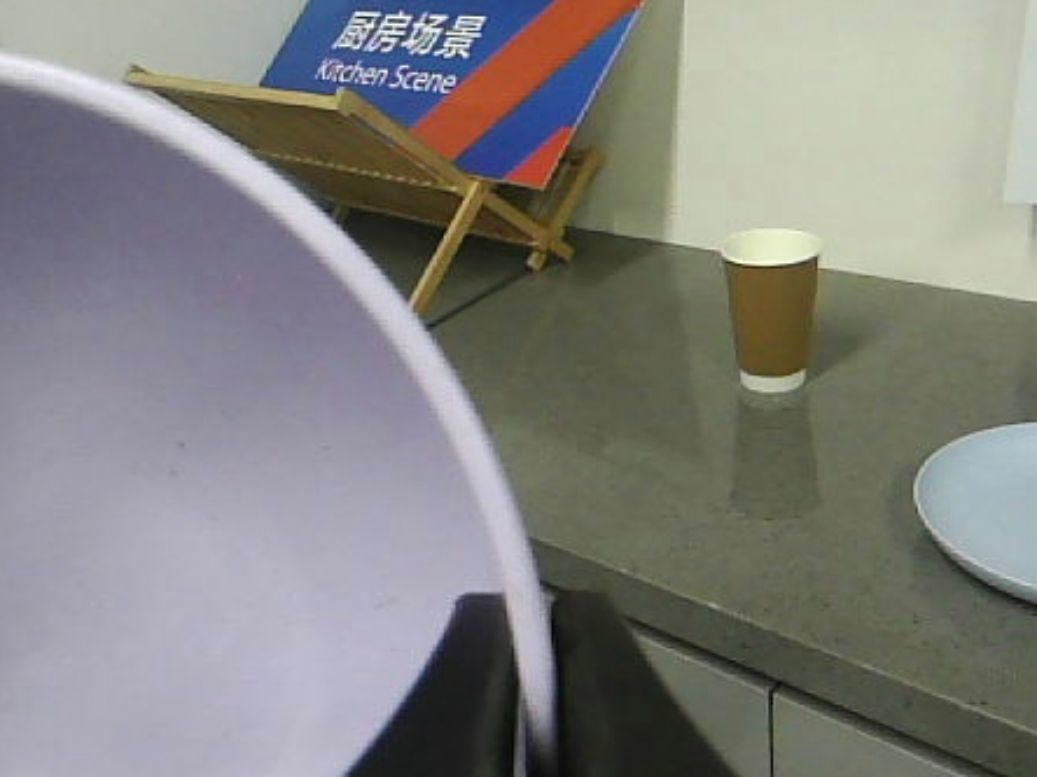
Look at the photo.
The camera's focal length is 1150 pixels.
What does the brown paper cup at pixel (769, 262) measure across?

7.0 centimetres

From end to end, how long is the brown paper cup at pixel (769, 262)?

14.7 centimetres

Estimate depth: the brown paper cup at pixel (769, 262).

97.7 centimetres

